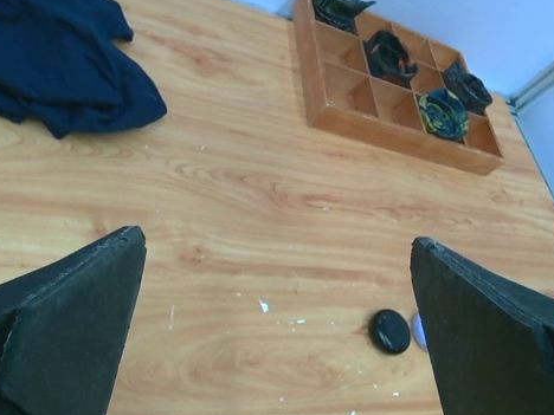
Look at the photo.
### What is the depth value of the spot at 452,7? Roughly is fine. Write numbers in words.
Thirty-one inches.

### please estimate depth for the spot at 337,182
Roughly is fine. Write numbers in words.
Twenty-four inches.

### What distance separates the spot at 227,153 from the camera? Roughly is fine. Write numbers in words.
Twenty-one inches.

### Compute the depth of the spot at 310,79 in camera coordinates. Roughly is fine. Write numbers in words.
Twenty-five inches.

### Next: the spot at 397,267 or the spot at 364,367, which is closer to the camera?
The spot at 364,367.

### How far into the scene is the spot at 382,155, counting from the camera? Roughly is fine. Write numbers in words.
Twenty-seven inches.

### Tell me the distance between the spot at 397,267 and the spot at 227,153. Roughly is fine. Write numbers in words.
Ten inches.

